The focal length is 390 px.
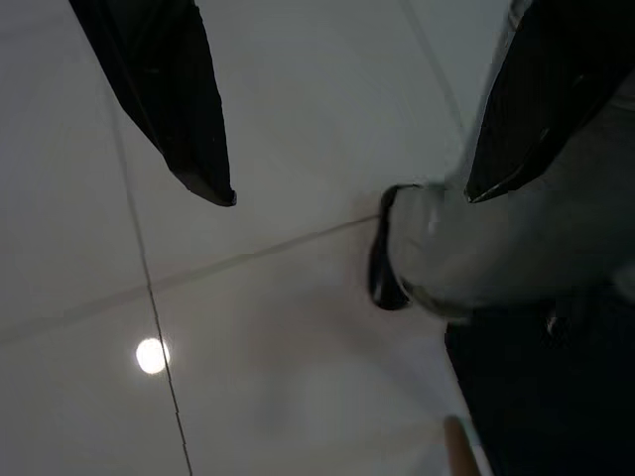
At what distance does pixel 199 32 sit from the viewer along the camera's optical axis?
0.264 feet

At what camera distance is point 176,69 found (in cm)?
7.0

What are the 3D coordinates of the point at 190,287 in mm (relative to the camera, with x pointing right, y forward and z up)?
(-189, 589, -63)

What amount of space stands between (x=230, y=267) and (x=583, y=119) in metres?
0.557

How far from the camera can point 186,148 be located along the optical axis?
0.256ft

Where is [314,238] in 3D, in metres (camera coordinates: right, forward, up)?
(-0.005, 0.598, 0.010)

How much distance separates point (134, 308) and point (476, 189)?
1.937ft

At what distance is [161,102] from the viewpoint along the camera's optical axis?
0.225 feet

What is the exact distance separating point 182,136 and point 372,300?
1.717ft

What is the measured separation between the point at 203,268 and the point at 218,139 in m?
0.522

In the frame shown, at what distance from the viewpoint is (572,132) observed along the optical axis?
75 millimetres

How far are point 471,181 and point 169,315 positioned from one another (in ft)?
1.806

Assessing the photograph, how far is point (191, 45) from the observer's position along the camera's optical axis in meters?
0.076

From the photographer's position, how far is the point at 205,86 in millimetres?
86

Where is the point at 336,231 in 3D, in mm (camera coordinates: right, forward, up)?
(29, 599, 20)

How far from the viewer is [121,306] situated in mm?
592

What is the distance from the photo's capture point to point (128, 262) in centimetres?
60.2
